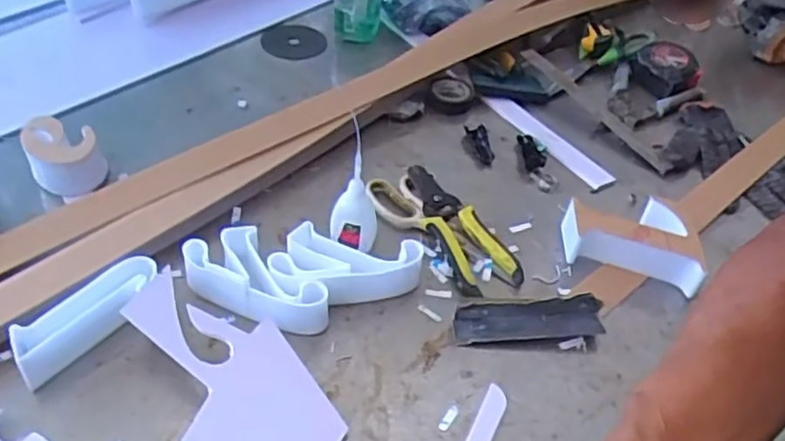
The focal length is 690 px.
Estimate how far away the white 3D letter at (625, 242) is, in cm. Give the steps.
Edge pixels: (561, 221), (705, 264)
Actual span ≈ 15.1 cm
Span in pixels = √((705 - 561)² + (264 - 221)²) = 150 px
Distance from the camera = focal length × actual span / span in pixels = 690 × 15.1 / 150 = 69.5 cm
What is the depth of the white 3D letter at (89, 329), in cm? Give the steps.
Edge pixels: (15, 363), (154, 260)
Actual span ≈ 14.3 cm
Span in pixels = √((154 - 15)² + (363 - 260)²) = 173 px
Distance from the camera = focal length × actual span / span in pixels = 690 × 14.3 / 173 = 57.0 cm
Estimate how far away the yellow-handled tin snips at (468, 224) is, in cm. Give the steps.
Edge pixels: (413, 164), (518, 287)
Actual span ≈ 16.4 cm
Span in pixels = √((518 - 413)² + (287 - 164)²) = 162 px
Distance from the camera = focal length × actual span / span in pixels = 690 × 16.4 / 162 = 69.9 cm
